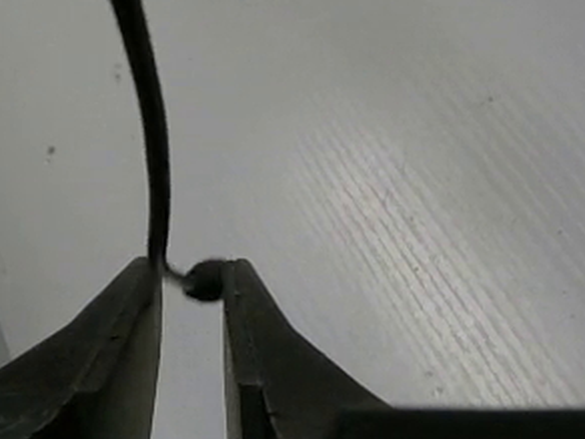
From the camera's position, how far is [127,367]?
9.8 cm

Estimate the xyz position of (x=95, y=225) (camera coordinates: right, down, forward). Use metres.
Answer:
(-0.072, 0.002, 0.283)

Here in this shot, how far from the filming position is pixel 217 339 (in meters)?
0.254

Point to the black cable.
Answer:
(119, 3)

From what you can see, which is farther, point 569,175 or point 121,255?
point 121,255

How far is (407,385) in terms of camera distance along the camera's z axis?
0.233 m

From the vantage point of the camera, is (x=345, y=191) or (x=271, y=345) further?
(x=345, y=191)

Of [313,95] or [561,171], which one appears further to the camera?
[313,95]

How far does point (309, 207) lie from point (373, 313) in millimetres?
42

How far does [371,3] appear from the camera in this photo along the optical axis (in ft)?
0.939

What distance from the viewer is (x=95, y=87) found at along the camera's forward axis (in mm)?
308

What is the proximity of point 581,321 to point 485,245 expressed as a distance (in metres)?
0.034

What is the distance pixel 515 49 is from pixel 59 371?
214mm

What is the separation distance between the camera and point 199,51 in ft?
0.983

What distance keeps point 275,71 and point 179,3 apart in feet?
0.189

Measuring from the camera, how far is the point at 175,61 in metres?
0.301

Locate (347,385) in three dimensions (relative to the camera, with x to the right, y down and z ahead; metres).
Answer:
(0.006, 0.018, 0.088)

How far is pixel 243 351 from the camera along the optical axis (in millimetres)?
97
